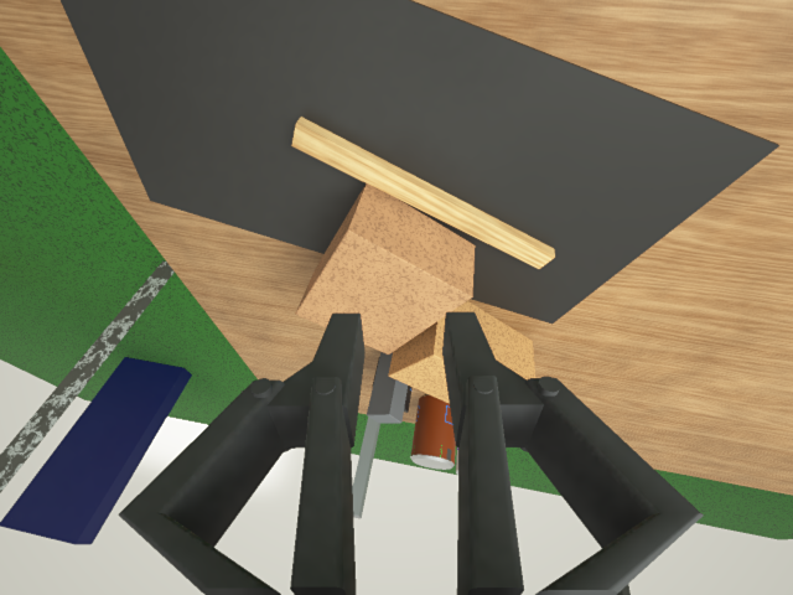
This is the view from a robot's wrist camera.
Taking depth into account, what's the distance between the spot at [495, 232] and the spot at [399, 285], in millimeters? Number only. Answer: 90
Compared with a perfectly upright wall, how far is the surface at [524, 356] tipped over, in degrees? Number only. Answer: 0
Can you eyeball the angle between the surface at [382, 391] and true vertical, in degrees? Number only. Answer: 0
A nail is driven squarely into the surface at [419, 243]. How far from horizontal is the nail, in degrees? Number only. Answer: 0
